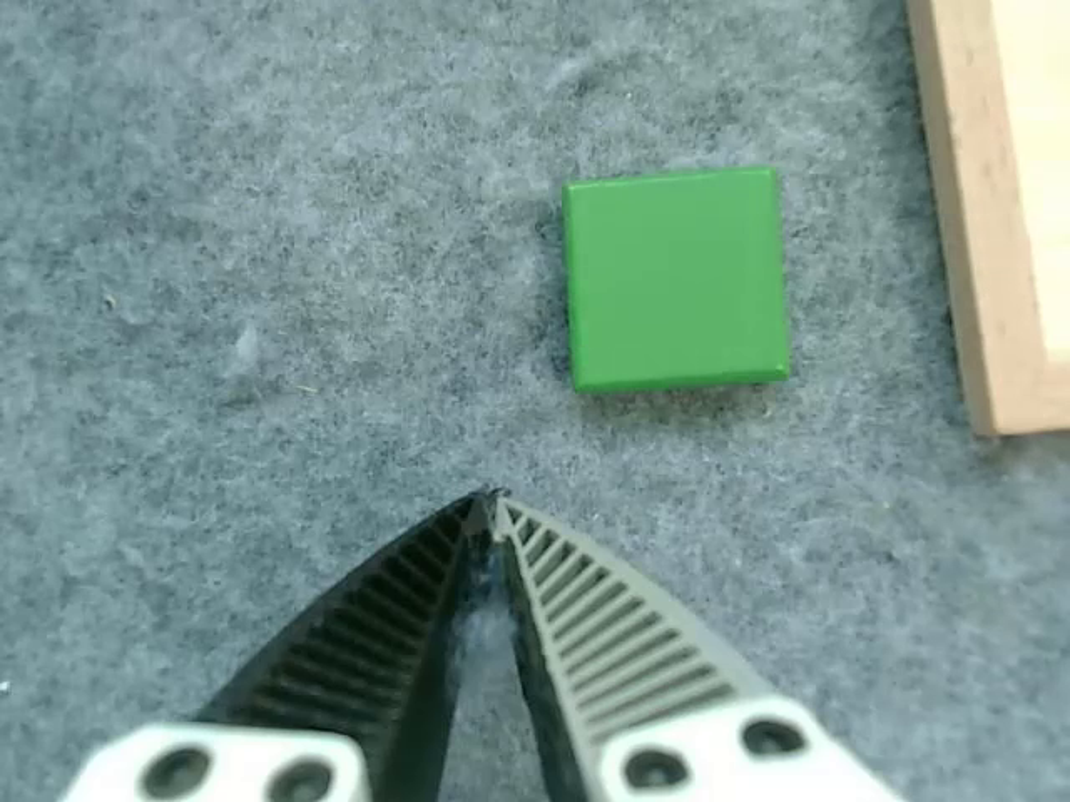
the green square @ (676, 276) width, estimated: 0.034 metres
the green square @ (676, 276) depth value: 0.122 metres
